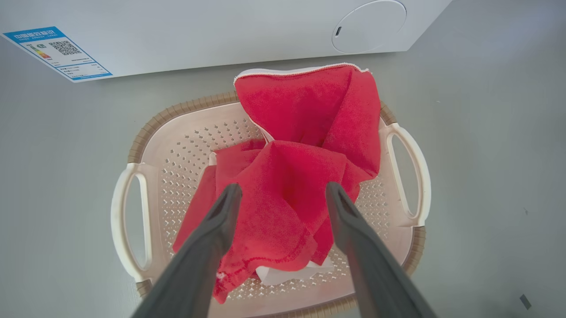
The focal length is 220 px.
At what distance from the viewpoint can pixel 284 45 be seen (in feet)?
1.08

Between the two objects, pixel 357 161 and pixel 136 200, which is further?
pixel 136 200

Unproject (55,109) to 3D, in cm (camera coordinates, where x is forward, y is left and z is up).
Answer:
(34.3, 38.7, 7.4)

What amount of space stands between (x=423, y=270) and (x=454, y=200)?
12.4cm

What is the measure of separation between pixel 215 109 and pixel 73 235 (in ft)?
1.02

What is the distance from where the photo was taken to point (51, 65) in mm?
286

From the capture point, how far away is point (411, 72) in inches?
15.32

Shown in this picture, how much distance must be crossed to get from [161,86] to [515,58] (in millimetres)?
694

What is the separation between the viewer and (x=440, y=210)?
0.34 meters

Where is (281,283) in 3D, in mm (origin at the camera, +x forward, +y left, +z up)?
(239, 3, -147)

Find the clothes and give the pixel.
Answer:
(287, 186)

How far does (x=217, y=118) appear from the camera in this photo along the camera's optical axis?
0.761 feet

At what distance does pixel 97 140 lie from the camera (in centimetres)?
33.7

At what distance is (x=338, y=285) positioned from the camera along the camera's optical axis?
22.5cm

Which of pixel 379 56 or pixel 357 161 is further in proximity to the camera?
pixel 379 56

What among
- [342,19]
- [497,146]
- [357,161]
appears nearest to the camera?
[357,161]

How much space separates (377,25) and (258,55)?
0.19 metres

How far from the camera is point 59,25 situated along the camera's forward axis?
0.23 m
